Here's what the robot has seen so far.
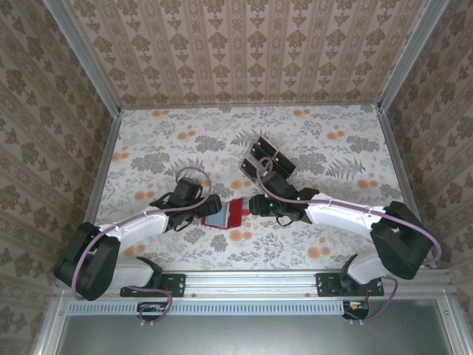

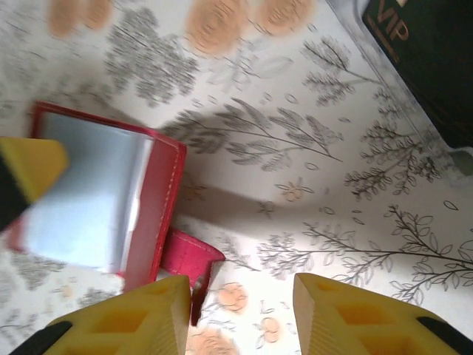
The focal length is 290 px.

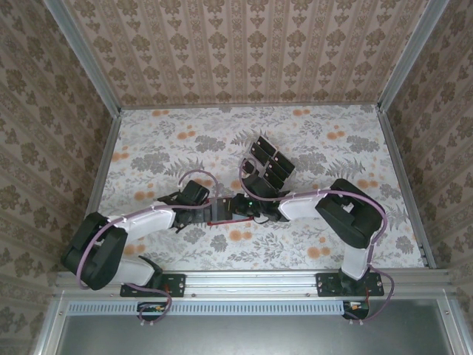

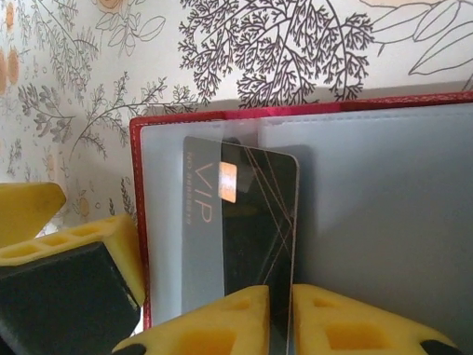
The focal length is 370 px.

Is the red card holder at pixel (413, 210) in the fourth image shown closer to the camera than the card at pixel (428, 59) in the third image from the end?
Yes.
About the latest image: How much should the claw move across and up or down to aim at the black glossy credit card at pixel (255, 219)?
0.7 centimeters to the left, then 1.2 centimeters up.
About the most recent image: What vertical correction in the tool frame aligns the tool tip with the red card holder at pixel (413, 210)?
2.9 centimeters up.
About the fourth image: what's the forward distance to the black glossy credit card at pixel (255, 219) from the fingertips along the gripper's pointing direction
2.0 centimeters.
